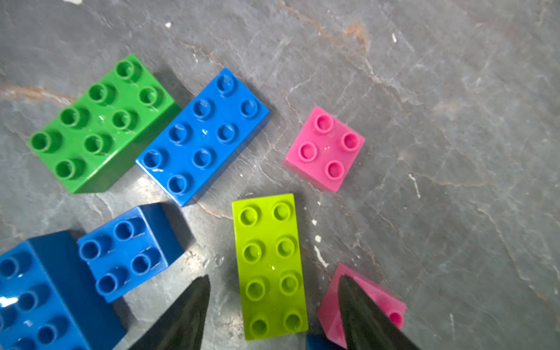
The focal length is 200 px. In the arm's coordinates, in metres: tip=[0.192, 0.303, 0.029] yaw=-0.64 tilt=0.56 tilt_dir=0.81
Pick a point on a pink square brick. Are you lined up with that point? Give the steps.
Pink square brick: pixel (325, 148)
Going straight down, the gripper lands at: (276, 285)
Gap right in the picture ≈ 0.024 m
Gap up in the picture ≈ 0.064 m
Picture right, in the arm's axes = (cos(yaw), sin(yaw)) = (cos(-0.64), sin(-0.64)) = (0.802, -0.597)
Picture up, in the arm's axes = (-sin(yaw), cos(yaw)) = (0.597, 0.802)
Move = gap right × picture right + gap up × picture up = 0.024 × (0.802, -0.597) + 0.064 × (0.597, 0.802) = (0.057, 0.037) m
Goal = tip + move = (0.192, 0.303) + (0.057, 0.037) = (0.249, 0.340) m
Distance to move = √(0.057² + 0.037²) = 0.068 m
Lined up (within 0.02 m)? 0.068 ≥ 0.02, so no
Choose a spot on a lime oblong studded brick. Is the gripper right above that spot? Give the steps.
Lime oblong studded brick: pixel (265, 222)
Going straight down, the gripper lands at: (276, 285)
Gap right in the picture ≈ -0.006 m
Gap up in the picture ≈ 0.028 m
Picture right, in the arm's axes = (cos(yaw), sin(yaw)) = (cos(-0.64), sin(-0.64)) = (0.802, -0.597)
Picture up, in the arm's axes = (-sin(yaw), cos(yaw)) = (0.597, 0.802)
Move = gap right × picture right + gap up × picture up = -0.006 × (0.802, -0.597) + 0.028 × (0.597, 0.802) = (0.012, 0.026) m
Goal = tip + move = (0.192, 0.303) + (0.012, 0.026) = (0.204, 0.329) m
Distance to move = √(0.012² + 0.026²) = 0.029 m
Lined up (within 0.02 m)? 0.029 ≥ 0.02, so no
